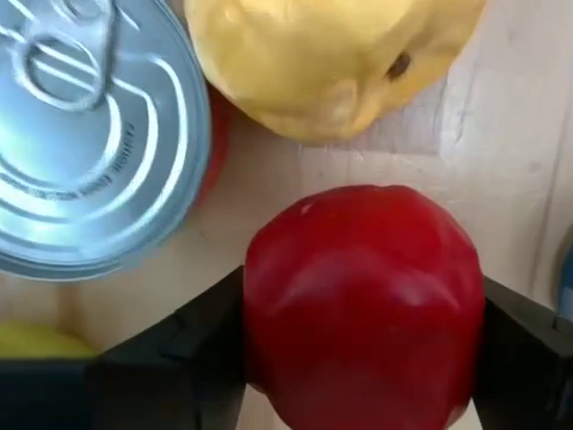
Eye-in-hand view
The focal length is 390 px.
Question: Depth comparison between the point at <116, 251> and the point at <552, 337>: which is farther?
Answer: the point at <116, 251>

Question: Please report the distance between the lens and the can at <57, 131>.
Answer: 4.1 inches

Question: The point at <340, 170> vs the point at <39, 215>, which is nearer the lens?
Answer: the point at <39, 215>

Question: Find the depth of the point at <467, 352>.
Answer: 2.9 inches

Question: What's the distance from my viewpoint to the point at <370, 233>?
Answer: 2.9 inches

